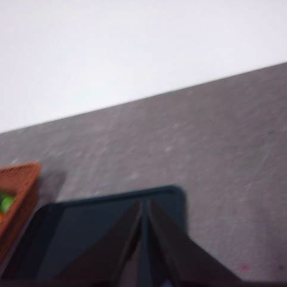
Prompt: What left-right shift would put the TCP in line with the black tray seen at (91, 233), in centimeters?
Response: Left by 7.9 cm.

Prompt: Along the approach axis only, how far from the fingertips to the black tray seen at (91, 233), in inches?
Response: 9.0 in.

